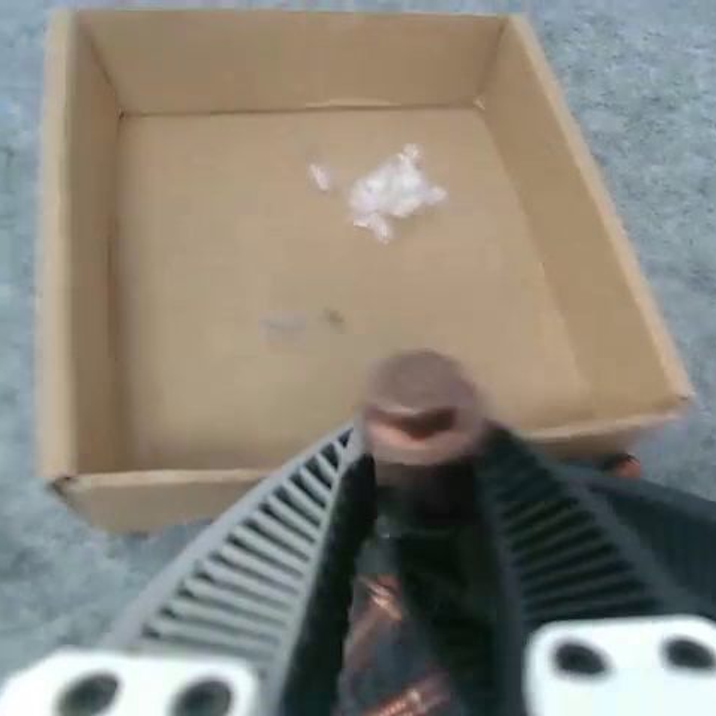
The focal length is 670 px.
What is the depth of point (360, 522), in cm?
10.6
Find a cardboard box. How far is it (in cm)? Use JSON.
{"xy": [188, 230], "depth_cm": 21.5}
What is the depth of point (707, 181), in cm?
27.0
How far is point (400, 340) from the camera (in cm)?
21.1
